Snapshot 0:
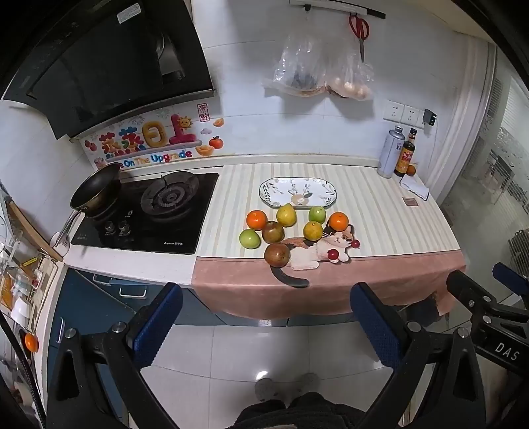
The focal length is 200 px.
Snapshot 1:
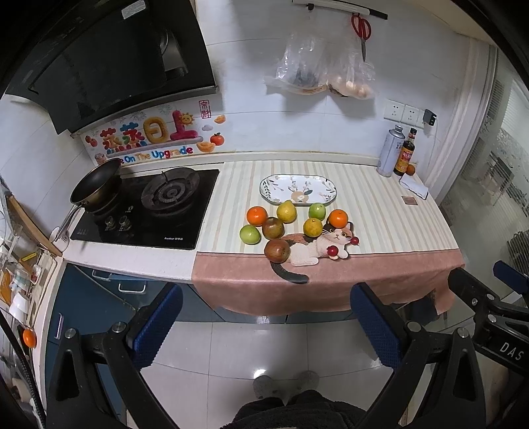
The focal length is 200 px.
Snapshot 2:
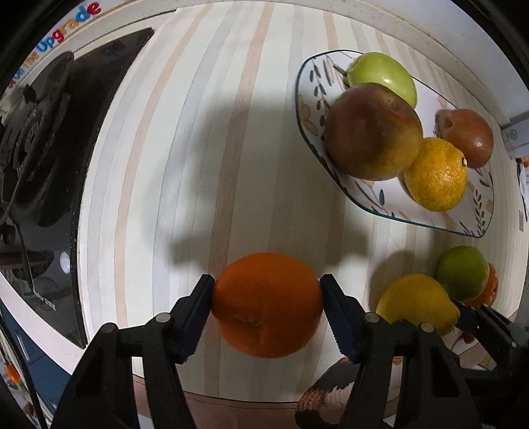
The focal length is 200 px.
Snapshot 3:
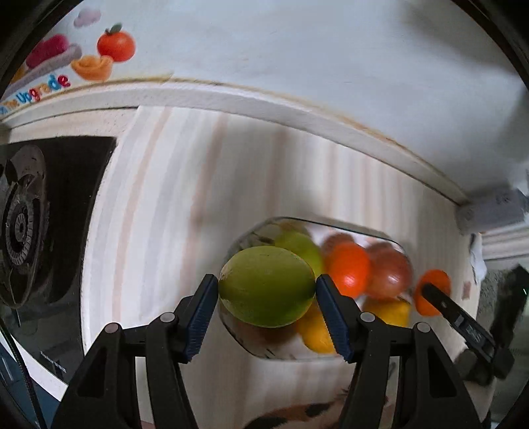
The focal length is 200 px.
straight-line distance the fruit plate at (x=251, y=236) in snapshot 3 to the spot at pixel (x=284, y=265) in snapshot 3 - 9.8 centimetres
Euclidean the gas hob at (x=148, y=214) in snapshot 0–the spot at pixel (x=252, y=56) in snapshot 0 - 66.6 centimetres
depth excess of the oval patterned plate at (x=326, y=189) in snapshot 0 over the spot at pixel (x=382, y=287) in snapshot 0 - 20.2 centimetres
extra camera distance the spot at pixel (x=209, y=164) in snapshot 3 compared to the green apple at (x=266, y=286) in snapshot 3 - 12.9 centimetres
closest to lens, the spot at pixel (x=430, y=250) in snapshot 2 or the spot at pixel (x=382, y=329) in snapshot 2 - The spot at pixel (x=382, y=329) in snapshot 2
